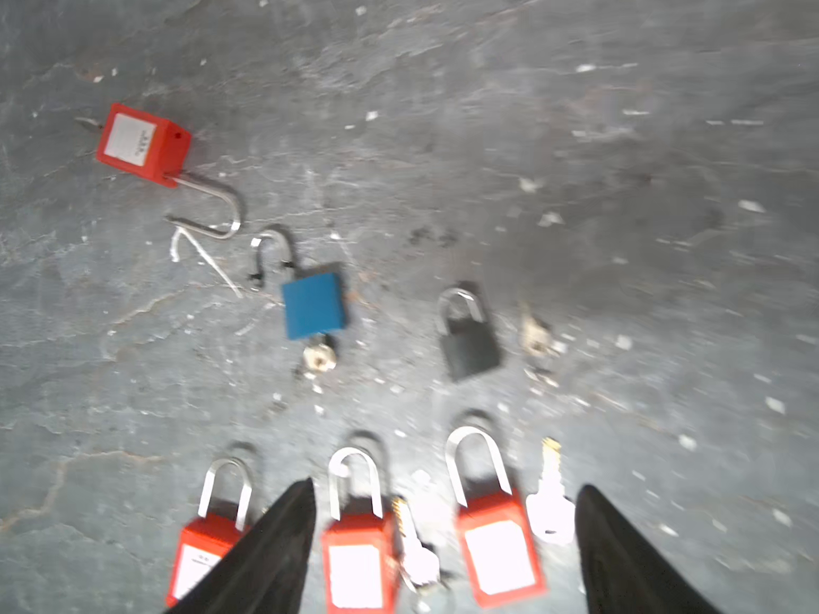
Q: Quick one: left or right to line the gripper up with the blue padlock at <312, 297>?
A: left
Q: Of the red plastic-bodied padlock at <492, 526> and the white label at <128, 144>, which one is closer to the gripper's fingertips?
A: the red plastic-bodied padlock
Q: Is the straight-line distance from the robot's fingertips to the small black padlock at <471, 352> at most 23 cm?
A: yes
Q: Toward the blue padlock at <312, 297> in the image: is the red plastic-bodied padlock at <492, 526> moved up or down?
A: up
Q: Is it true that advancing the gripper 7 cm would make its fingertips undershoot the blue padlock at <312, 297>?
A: yes
